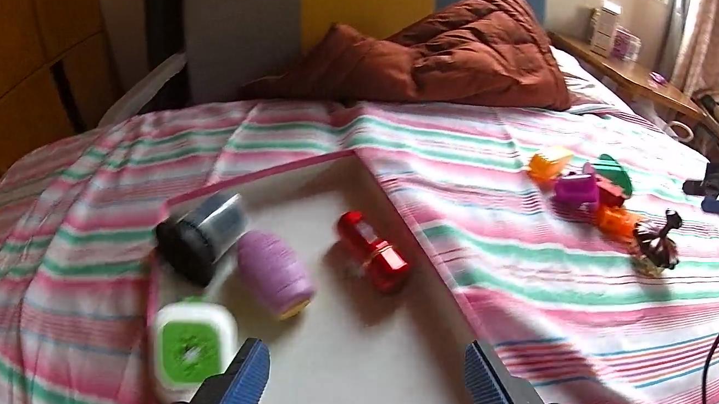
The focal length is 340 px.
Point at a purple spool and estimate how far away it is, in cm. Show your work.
Pixel: (275, 273)
Edge pixels: (250, 290), (294, 253)
Size in the image = √((294 - 250)² + (290 - 253)²) = 57 px
Real size ≈ 3.8 cm
Distance = focal length · real size / size in the image = 340 · 3.8 / 57 = 22.7 cm
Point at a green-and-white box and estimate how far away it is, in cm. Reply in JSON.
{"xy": [193, 347], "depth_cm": 15.8}
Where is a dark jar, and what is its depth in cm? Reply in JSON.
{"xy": [204, 232], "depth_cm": 21.6}
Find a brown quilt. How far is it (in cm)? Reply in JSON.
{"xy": [451, 50], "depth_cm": 43.6}
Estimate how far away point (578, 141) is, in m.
0.41
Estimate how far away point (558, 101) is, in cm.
47.9
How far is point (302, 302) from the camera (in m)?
0.21
